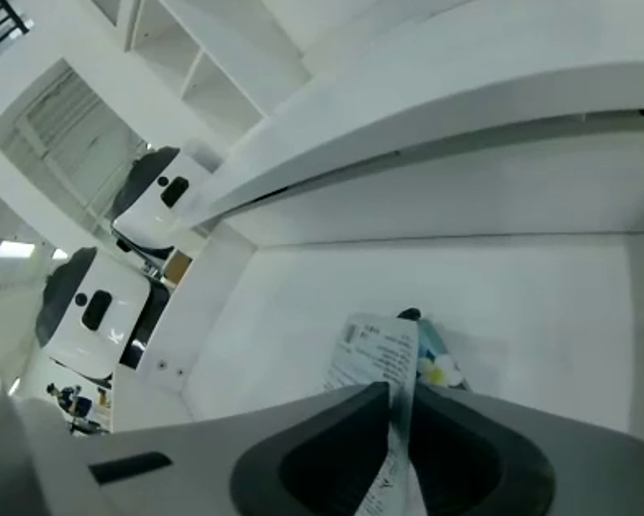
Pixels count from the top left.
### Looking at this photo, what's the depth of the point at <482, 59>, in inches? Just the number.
2.7

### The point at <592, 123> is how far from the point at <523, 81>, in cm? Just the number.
5.6

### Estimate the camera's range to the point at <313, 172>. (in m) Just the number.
0.137

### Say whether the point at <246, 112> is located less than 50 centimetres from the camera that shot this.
no

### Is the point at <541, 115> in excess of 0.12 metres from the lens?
no

